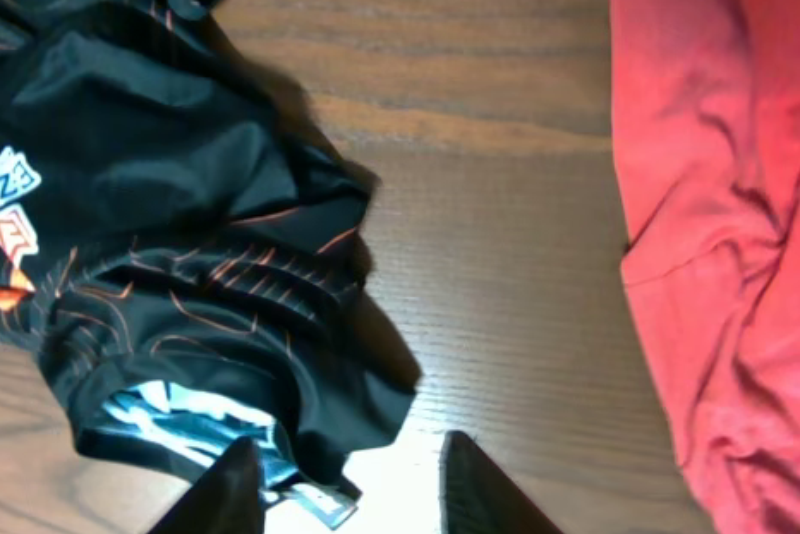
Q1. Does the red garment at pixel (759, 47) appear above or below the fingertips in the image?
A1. above

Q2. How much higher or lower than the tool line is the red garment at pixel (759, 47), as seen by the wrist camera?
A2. 62 mm up

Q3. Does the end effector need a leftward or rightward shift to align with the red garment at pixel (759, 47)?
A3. right

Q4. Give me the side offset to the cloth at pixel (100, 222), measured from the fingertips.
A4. 115 mm to the left

